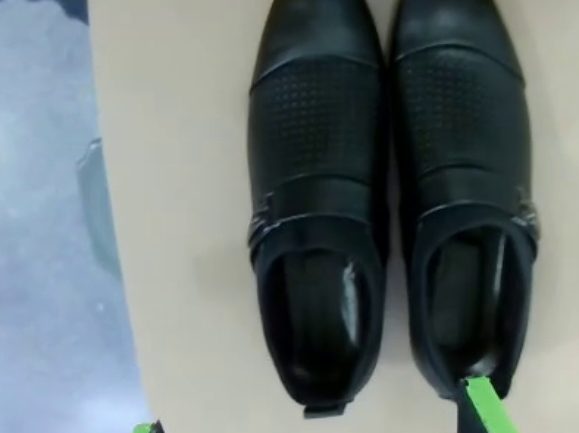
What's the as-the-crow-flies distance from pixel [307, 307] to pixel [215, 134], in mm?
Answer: 135 mm
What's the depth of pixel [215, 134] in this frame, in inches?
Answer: 14.1 in
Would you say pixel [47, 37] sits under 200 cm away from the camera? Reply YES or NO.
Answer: YES
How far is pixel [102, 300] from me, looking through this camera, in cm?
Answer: 136.6 cm
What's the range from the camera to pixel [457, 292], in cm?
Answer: 30.9 cm
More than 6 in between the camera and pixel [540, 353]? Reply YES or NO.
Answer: YES
